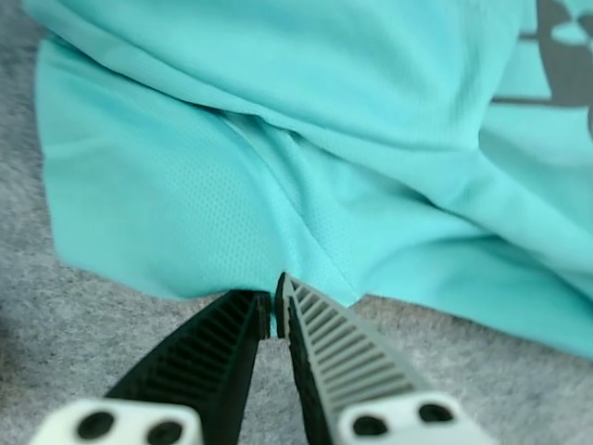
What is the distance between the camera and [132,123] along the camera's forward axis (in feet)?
0.449

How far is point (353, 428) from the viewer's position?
0.239 feet

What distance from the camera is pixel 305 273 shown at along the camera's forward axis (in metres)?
0.142

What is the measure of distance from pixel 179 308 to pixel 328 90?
4.65 inches

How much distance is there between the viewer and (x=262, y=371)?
0.702ft

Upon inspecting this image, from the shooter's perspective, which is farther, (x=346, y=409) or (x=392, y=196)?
(x=392, y=196)

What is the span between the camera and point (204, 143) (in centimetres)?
13.6

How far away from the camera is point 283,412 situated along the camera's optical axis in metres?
0.229

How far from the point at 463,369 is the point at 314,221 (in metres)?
0.135

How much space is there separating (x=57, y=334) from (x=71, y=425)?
0.502ft

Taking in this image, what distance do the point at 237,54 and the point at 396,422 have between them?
0.111 metres

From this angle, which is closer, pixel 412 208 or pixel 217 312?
pixel 217 312

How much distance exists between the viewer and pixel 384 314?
7.90 inches

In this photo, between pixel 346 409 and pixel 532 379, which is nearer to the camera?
pixel 346 409

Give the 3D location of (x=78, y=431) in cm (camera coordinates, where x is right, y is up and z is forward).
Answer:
(-3.4, -3.5, 6.9)

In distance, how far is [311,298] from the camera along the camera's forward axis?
117 millimetres

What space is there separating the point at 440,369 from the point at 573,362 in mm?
71

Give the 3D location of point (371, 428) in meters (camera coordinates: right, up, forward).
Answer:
(0.014, -0.037, 0.074)

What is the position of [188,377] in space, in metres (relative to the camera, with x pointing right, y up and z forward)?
(-0.021, -0.033, 0.088)

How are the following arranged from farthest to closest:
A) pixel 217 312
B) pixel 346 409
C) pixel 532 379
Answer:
pixel 532 379
pixel 217 312
pixel 346 409

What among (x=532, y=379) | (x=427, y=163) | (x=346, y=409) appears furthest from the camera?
(x=532, y=379)

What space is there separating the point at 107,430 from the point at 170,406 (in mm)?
12

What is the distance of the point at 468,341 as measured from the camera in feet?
0.692
